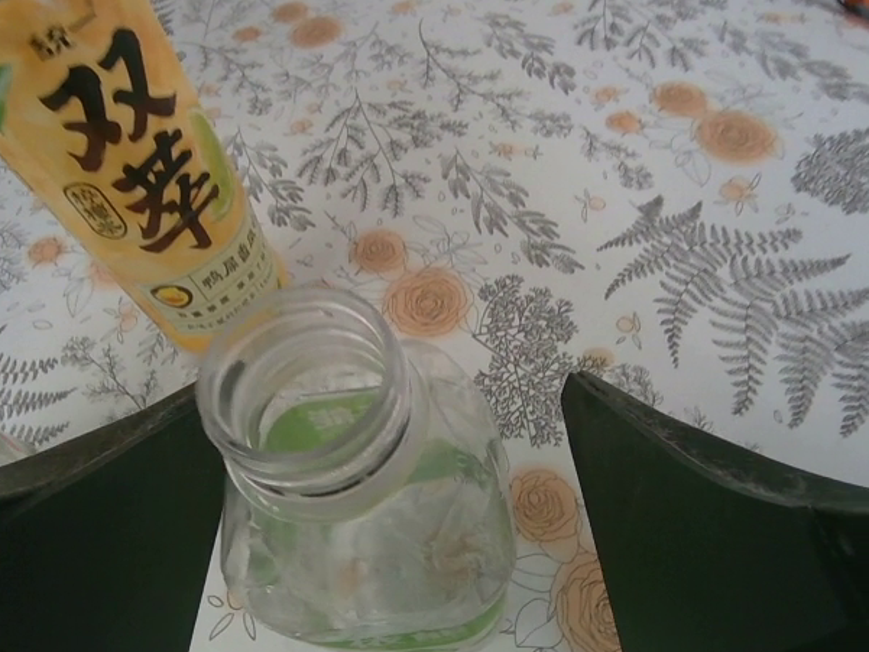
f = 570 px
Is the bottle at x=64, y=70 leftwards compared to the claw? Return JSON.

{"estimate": true}

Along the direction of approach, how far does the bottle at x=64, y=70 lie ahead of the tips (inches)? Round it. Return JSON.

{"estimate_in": 2}

